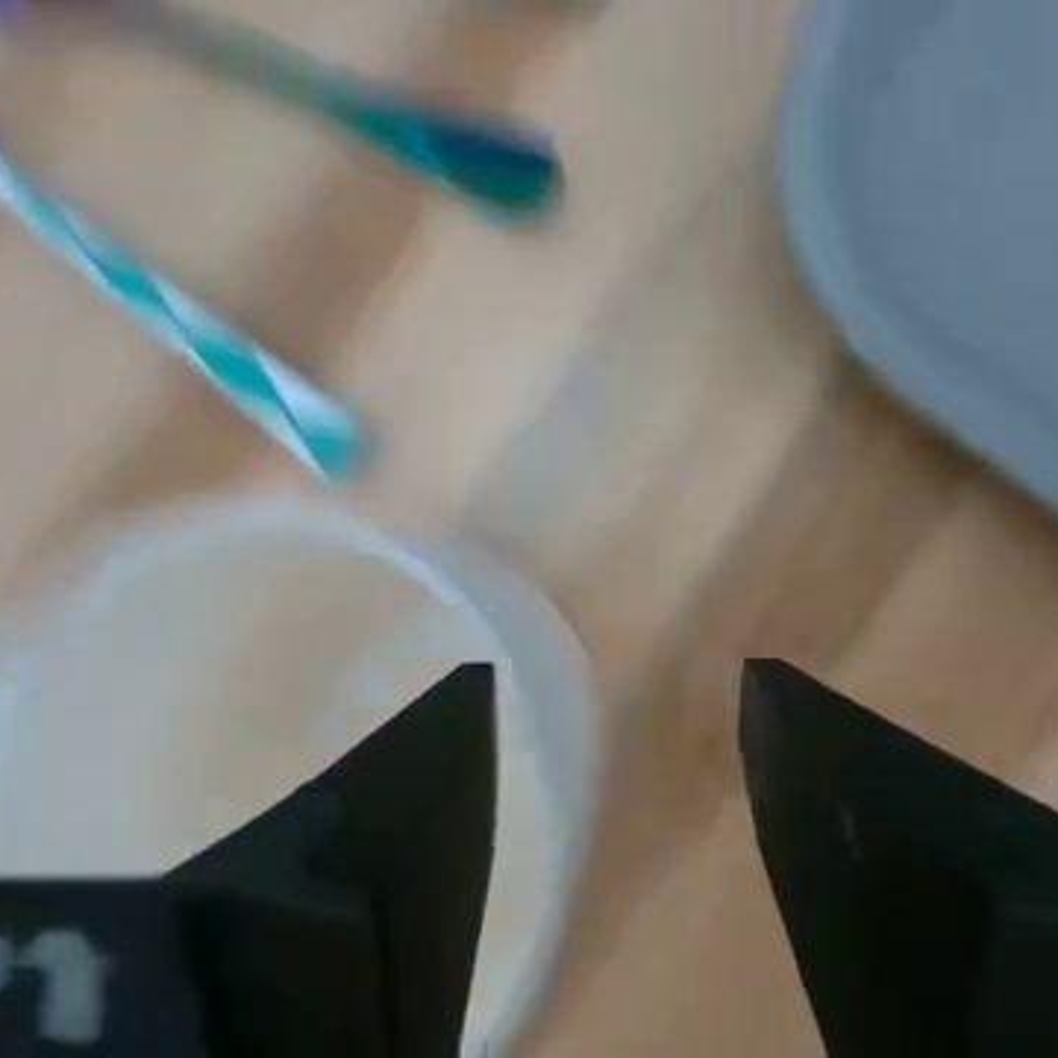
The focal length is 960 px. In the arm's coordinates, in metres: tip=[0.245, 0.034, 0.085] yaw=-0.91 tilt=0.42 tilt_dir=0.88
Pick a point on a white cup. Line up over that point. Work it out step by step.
White cup: pixel (245, 733)
Going straight down, the gripper lands at: (635, 650)
Offset right in the picture ≈ -0.093 m
Offset up in the picture ≈ -0.020 m
Picture right, in the arm's axes = (cos(yaw), sin(yaw)) = (cos(-0.91), sin(-0.91)) = (0.614, -0.790)
Picture up, in the arm's axes = (-sin(yaw), cos(yaw)) = (0.790, 0.614)
Move = offset right × picture right + offset up × picture up = -0.093 × (0.614, -0.790) + (-0.020) × (0.790, 0.614) = (-0.073, 0.061) m
New position = tip + move = (0.245, 0.034) + (-0.073, 0.061) = (0.172, 0.095) m
Distance to move = √((-0.073)² + 0.061²) = 0.095 m
Already lined up (within 0.02 m)? 0.095 ≥ 0.02, so no
